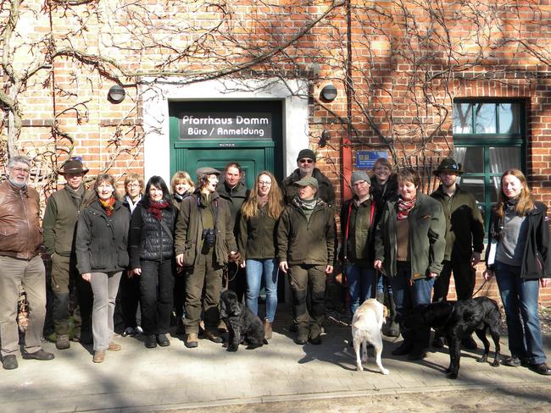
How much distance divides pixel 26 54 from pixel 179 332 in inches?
161

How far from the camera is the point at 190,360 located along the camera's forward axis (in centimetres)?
600

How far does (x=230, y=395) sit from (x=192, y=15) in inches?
201

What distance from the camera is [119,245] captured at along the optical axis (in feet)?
20.5

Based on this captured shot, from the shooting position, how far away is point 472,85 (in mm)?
8188

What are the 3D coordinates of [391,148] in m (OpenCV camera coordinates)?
(1.59, -0.80, 8.05)

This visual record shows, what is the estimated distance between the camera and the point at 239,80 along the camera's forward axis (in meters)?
7.93

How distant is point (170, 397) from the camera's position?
5.04 meters

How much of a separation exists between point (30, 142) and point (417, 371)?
5.53m

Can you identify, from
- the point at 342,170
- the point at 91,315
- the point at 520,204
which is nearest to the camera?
the point at 520,204

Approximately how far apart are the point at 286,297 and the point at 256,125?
2447 mm

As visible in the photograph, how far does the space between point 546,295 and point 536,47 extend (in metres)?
3.50

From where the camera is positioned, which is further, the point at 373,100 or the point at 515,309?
the point at 373,100

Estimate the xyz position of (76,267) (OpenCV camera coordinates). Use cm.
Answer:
(-214, 66, 630)

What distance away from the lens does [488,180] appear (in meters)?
8.42

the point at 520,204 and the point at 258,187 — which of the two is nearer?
the point at 520,204

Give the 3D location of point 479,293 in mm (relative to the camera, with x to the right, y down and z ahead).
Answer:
(2879, 1227, 8258)

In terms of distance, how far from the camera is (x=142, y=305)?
636cm

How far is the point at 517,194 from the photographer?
220 inches

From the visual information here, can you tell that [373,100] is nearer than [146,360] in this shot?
No

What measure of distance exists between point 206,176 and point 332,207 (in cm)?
149

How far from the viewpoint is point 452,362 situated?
543 centimetres

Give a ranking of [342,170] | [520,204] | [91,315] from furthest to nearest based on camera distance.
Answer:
[342,170] > [91,315] > [520,204]
